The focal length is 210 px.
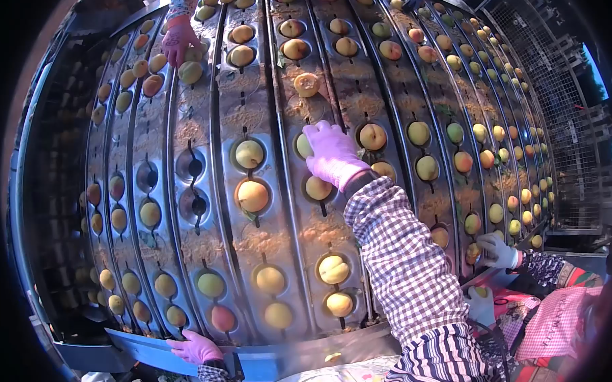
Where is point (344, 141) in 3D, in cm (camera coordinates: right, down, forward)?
(6.7, -8.7, 35.6)

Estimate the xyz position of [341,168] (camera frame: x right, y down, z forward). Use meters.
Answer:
(0.057, -0.035, 0.326)

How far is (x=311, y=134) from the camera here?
0.381 metres

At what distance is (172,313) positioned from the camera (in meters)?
0.373

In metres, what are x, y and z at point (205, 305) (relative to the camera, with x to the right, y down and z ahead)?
(-0.243, 0.272, 0.398)

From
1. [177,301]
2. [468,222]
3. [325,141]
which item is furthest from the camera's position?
[468,222]

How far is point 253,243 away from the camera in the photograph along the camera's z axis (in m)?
0.421

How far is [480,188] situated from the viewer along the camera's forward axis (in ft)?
1.520

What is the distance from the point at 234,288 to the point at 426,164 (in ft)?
1.747

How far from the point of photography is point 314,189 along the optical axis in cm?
42.1

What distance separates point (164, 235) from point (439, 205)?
68.0 cm

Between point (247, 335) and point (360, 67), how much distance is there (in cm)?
72.8

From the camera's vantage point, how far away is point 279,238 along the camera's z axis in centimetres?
42.5

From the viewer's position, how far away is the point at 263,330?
399 millimetres

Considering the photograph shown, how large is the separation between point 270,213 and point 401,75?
51.0 cm

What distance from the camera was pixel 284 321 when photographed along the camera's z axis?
39.9 centimetres

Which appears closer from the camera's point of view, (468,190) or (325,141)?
(325,141)

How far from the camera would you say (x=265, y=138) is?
43.6 centimetres

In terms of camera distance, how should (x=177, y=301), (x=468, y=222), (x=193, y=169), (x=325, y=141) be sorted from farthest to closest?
(x=193, y=169)
(x=468, y=222)
(x=177, y=301)
(x=325, y=141)

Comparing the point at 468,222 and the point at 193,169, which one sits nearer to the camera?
the point at 468,222

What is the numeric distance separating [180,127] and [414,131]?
22.84 inches

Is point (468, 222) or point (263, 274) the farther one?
point (468, 222)

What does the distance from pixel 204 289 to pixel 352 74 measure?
0.624 metres
